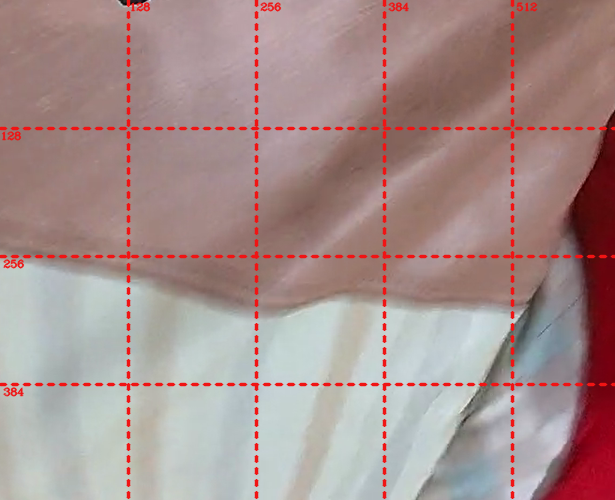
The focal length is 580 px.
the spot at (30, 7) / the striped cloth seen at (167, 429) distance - 19.0 cm
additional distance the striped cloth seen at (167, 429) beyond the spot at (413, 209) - 4.8 cm
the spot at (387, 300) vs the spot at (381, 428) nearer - the spot at (387, 300)
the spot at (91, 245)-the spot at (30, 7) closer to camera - the spot at (30, 7)
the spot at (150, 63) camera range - 17.1 cm
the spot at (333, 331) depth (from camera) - 24.0 cm
